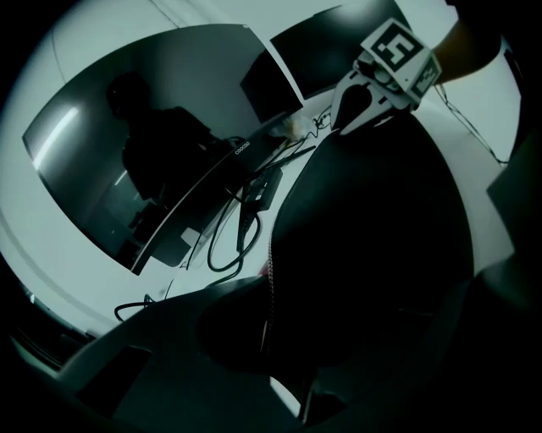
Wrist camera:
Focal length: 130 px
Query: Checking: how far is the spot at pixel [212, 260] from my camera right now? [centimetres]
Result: 23.7 cm
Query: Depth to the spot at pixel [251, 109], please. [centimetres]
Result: 24.3 cm
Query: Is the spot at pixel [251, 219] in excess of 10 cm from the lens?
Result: yes
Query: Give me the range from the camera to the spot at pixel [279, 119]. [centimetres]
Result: 30.2 cm
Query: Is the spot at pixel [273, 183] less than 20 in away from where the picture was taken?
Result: yes
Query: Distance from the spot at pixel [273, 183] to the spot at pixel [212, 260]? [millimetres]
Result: 205 mm
